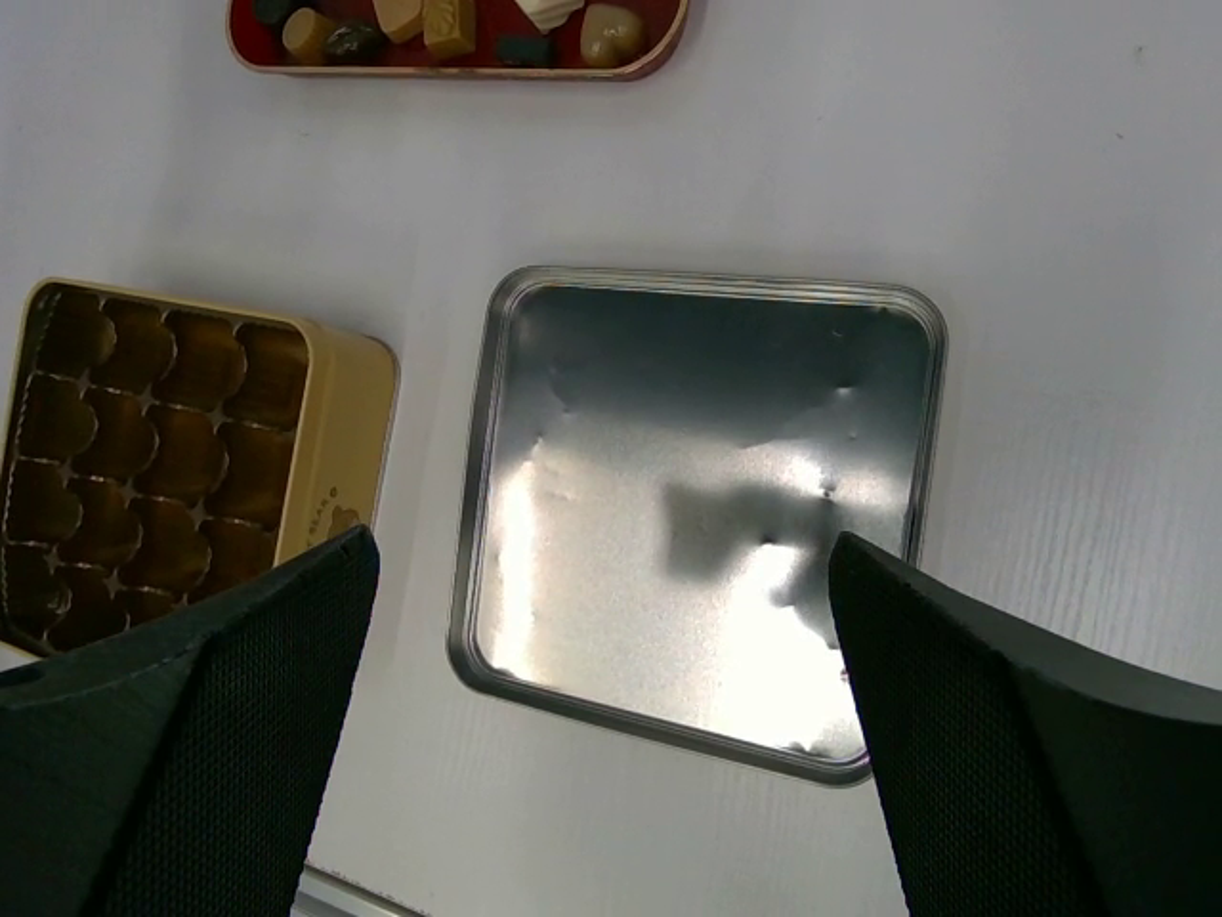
Operator: Measure the width of the silver lid from the image.
(A) 19 cm
(B) 55 cm
(C) 92 cm
(D) 32 cm
Robot: (A) 19 cm
Operator: How far does the gold box at (170, 459) sit from the silver lid at (707, 495)?
(A) 6 cm
(B) 24 cm
(C) 10 cm
(D) 15 cm
Robot: (B) 24 cm
